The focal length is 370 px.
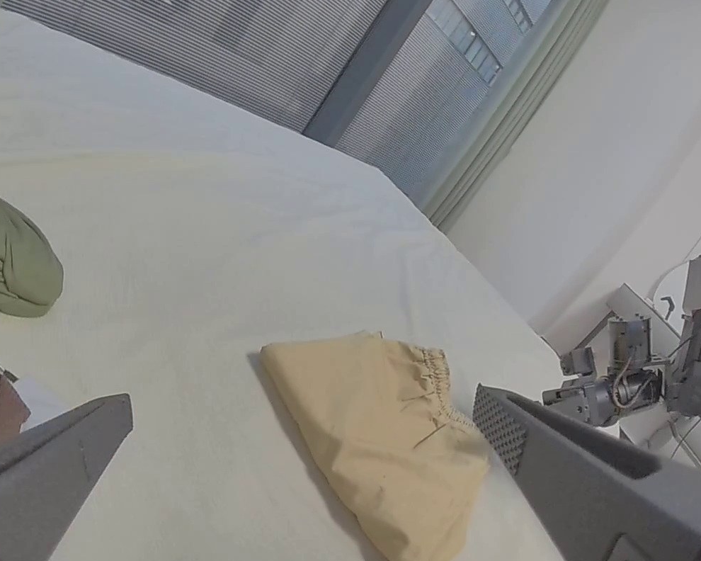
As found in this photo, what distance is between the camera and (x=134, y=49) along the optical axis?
905mm

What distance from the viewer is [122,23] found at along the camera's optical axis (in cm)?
82.2

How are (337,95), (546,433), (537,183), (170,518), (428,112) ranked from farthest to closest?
1. (537,183)
2. (428,112)
3. (337,95)
4. (170,518)
5. (546,433)

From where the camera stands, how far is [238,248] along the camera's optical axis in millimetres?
492

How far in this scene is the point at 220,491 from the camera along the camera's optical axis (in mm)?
253

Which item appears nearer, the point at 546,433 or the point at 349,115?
the point at 546,433

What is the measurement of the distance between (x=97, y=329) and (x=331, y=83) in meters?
1.479

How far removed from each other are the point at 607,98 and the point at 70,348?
2.469m

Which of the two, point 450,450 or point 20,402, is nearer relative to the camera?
point 20,402

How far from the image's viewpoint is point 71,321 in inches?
10.12

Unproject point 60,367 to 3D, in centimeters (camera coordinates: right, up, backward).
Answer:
(-21.4, -7.5, -22.7)

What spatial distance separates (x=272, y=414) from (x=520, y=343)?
0.850 metres

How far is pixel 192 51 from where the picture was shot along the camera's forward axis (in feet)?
3.361

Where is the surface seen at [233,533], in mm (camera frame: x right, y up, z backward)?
(-77, -187, -236)

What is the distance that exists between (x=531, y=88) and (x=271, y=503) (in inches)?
86.27

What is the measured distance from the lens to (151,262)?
1.201 ft

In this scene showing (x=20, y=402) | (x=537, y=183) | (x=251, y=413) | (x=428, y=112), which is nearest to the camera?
(x=20, y=402)

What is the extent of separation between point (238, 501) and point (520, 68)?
2.072 meters

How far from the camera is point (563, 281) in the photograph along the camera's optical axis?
194.3 cm

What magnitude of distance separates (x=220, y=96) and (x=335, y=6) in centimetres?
58.3

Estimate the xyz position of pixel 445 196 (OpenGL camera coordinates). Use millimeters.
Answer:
(532, 452, -1998)

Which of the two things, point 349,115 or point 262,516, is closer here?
point 262,516

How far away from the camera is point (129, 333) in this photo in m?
0.292
